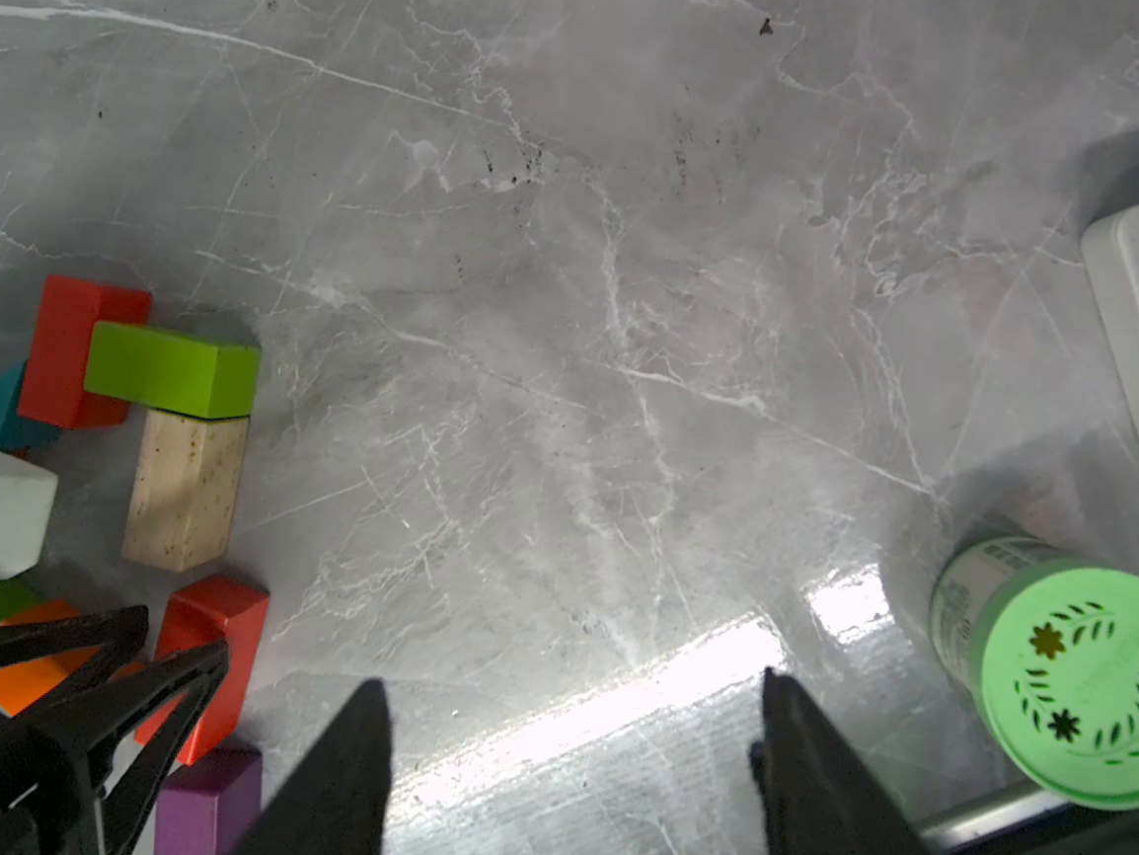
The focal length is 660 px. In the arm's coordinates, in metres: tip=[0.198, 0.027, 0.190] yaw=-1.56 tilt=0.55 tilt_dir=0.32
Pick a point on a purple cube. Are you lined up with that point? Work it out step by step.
Purple cube: at (206, 807)
Going straight down, the gripper lands at: (630, 502)
Gap right in the image ≈ -0.173 m
Gap up in the image ≈ -0.119 m
Image right, in the arm's axes = (cos(yaw), sin(yaw)) = (cos(-1.56), sin(-1.56)) = (0.011, -1.000)
Image up, in the arm's axes = (-sin(yaw), cos(yaw)) = (1.000, 0.011)
Move = gap right * image right + gap up * image up = -0.173 * (0.011, -1.000) + (-0.119) * (1.000, 0.011) = (-0.121, 0.172) m
Goal = tip + move = (0.198, 0.027) + (-0.121, 0.172) = (0.077, 0.199) m
Length of the move = sqrt((-0.121)^2 + 0.172^2) = 0.210 m
Lined up (within 0.02 m)? 0.210 >= 0.02, so no
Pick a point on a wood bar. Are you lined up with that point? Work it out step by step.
Wood bar: at (188, 489)
Going straight down, the gripper lands at: (630, 502)
Gap right in the image ≈ -0.184 m
Gap up in the image ≈ 0.003 m
Image right, in the arm's axes = (cos(yaw), sin(yaw)) = (cos(-1.56), sin(-1.56)) = (0.011, -1.000)
Image up, in the arm's axes = (-sin(yaw), cos(yaw)) = (1.000, 0.011)
Move = gap right * image right + gap up * image up = -0.184 * (0.011, -1.000) + 0.003 * (1.000, 0.011) = (0.001, 0.184) m
Goal = tip + move = (0.198, 0.027) + (0.001, 0.184) = (0.199, 0.211) m
Length of the move = sqrt(0.001^2 + 0.184^2) = 0.184 m
Lined up (within 0.02 m)? 0.184 >= 0.02, so no
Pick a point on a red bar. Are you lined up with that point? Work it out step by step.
Red bar: at (236, 660)
Going straight down, the gripper lands at: (630, 502)
Gap right in the image ≈ -0.170 m
Gap up in the image ≈ -0.067 m
Image right, in the arm's axes = (cos(yaw), sin(yaw)) = (cos(-1.56), sin(-1.56)) = (0.011, -1.000)
Image up, in the arm's axes = (-sin(yaw), cos(yaw)) = (1.000, 0.011)
Move = gap right * image right + gap up * image up = -0.170 * (0.011, -1.000) + (-0.067) * (1.000, 0.011) = (-0.069, 0.169) m
Goal = tip + move = (0.198, 0.027) + (-0.069, 0.169) = (0.129, 0.196) m
Length of the move = sqrt((-0.069)^2 + 0.169^2) = 0.183 m
Lined up (within 0.02 m)? 0.183 >= 0.02, so no
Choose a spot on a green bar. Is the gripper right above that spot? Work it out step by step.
Green bar: at (170, 370)
Going straight down, the gripper lands at: (630, 502)
Gap right in the image ≈ -0.193 m
Gap up in the image ≈ 0.050 m
Image right, in the arm's axes = (cos(yaw), sin(yaw)) = (cos(-1.56), sin(-1.56)) = (0.011, -1.000)
Image up, in the arm's axes = (-sin(yaw), cos(yaw)) = (1.000, 0.011)
Move = gap right * image right + gap up * image up = -0.193 * (0.011, -1.000) + 0.050 * (1.000, 0.011) = (0.048, 0.194) m
Goal = tip + move = (0.198, 0.027) + (0.048, 0.194) = (0.246, 0.221) m
Length of the move = sqrt(0.048^2 + 0.194^2) = 0.200 m
Lined up (within 0.02 m)? 0.200 >= 0.02, so no
